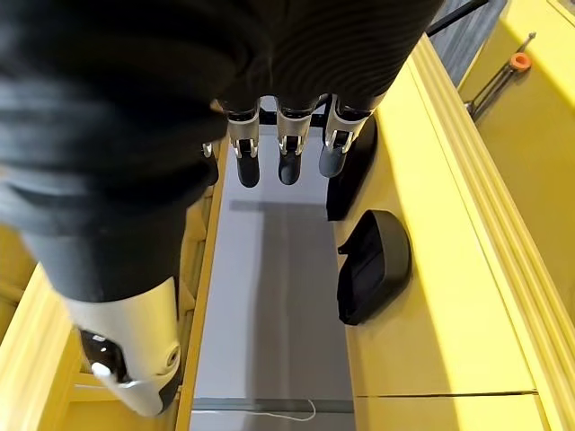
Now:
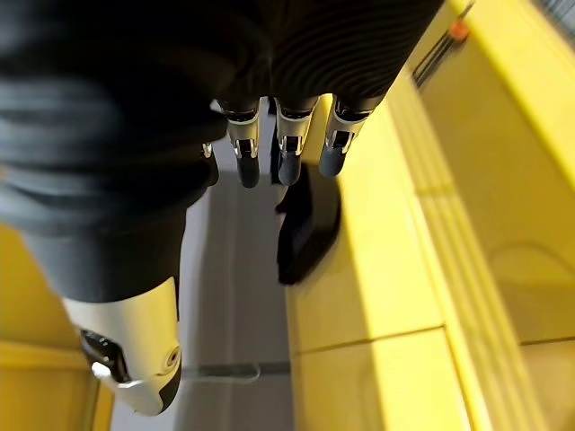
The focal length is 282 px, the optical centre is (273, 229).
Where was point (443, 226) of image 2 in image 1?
[535, 284]
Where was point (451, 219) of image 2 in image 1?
[543, 276]
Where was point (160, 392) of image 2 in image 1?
on the gripper
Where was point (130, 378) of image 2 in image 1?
on the gripper
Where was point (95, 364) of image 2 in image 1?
on the gripper
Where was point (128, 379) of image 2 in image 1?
on the gripper
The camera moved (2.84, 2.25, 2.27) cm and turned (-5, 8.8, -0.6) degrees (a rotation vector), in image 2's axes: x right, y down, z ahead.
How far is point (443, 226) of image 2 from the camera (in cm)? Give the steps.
Same point in image 1: (535, 284)
Lens distortion: small
Corrected for the turn = (535, 284) rotated by (5, -8.8, 0.6) degrees = (461, 256)
Shift in y = 256 - 226 = 30 px
Pixels from centre = 256 - 229 = 27 px
Depth = (focal length * move down - pixels from centre * move ahead) / shift = (282 * 2.25 - 27 * 2.27) / 30 = (634.5 - 61.29) / 30 = 573.21 / 30 = 19.1 cm
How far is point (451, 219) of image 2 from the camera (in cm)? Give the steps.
Same point in image 1: (543, 276)
Lens distortion: small
Corrected for the turn = (543, 276) rotated by (5, -8.8, 0.6) degrees = (468, 249)
Shift in y = 249 - 219 = 30 px
Pixels from centre = 249 - 229 = 20 px
Depth = (focal length * move down - pixels from centre * move ahead) / shift = (282 * 2.25 - 20 * 2.27) / 30 = (634.5 - 45.4) / 30 = 589.1 / 30 = 19.6 cm
